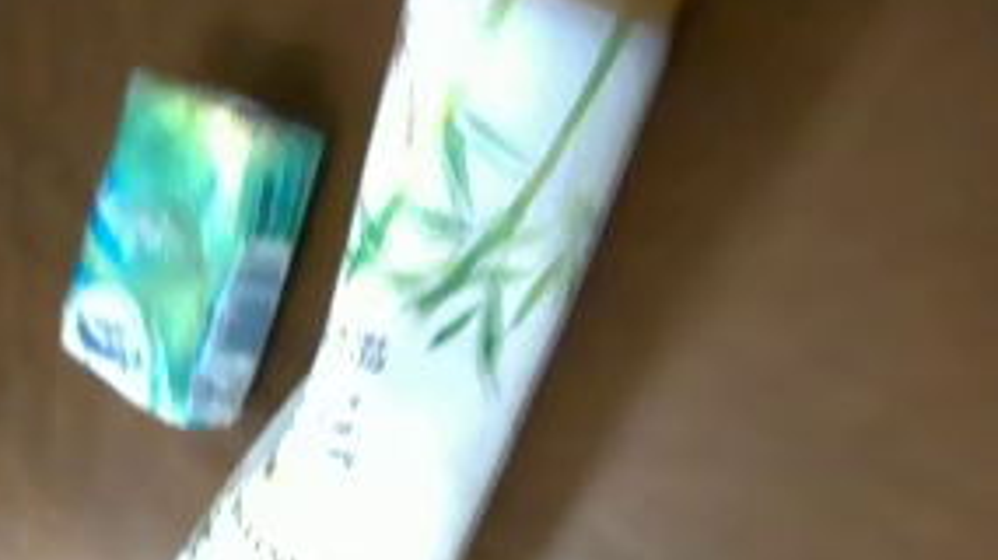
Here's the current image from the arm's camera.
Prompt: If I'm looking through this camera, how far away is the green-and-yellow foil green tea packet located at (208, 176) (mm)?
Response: approximately 272 millimeters

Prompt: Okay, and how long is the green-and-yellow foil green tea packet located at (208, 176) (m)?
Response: approximately 0.078 meters

